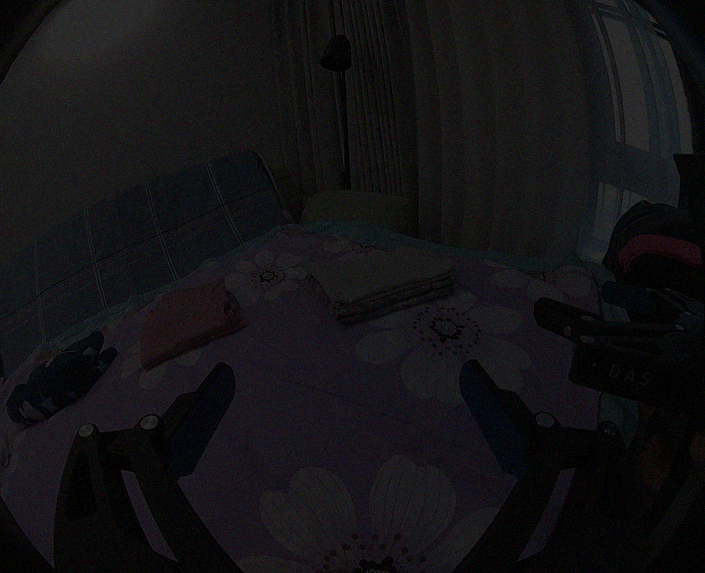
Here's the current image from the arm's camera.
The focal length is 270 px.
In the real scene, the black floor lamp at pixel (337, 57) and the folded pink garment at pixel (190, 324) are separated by 106.7 cm, point to point.
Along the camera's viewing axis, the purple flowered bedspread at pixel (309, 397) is 29.2 cm out.
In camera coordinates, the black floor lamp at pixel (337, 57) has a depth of 78.9 cm.
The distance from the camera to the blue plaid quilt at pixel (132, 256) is 78.3 cm.
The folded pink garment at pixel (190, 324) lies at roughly 42.9 cm from the camera.
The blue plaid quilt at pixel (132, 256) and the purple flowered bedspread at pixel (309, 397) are 95.1 cm apart.
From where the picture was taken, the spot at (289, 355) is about 35.9 cm away.
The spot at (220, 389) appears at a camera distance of 9.2 cm.
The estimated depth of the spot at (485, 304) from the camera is 41.6 cm.
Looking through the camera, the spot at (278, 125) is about 142.4 cm away.
